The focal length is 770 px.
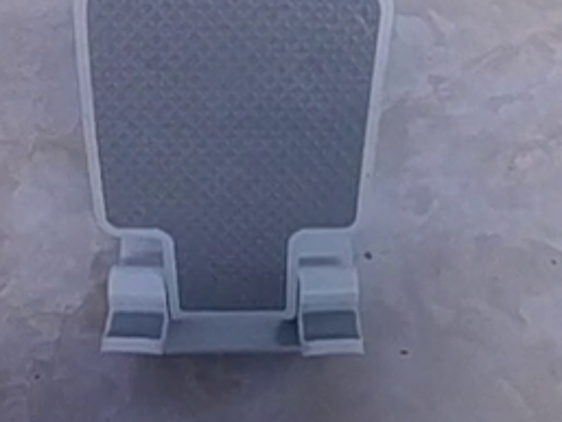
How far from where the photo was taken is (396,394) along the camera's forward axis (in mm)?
207

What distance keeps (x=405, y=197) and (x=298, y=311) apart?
2.28 inches

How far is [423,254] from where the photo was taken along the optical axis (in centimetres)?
22.9

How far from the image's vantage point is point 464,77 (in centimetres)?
26.4

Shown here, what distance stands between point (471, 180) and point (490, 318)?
4.8 cm

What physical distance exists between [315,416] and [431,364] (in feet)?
0.119

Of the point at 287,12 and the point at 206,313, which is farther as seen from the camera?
the point at 206,313

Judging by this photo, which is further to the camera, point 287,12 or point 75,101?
point 75,101

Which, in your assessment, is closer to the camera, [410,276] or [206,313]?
[206,313]

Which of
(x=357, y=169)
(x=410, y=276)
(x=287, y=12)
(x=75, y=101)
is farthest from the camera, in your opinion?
(x=75, y=101)

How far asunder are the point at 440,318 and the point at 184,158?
92mm

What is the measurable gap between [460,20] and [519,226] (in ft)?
0.289

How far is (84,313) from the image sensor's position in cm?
21.6

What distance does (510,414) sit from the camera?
0.204 meters

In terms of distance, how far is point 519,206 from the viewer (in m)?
0.238

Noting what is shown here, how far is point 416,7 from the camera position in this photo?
28.0 centimetres

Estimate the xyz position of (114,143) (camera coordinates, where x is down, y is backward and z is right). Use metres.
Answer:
(-0.015, -0.170, -0.037)

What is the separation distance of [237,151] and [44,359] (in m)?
0.086

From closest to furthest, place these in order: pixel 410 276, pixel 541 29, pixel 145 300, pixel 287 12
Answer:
pixel 287 12 → pixel 145 300 → pixel 410 276 → pixel 541 29

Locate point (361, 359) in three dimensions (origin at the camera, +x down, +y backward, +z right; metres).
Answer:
(0.041, -0.212, 0.022)

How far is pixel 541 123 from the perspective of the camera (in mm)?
256

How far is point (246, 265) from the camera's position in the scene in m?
0.192

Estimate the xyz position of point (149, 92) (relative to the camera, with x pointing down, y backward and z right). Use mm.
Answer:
(-25, -163, -28)
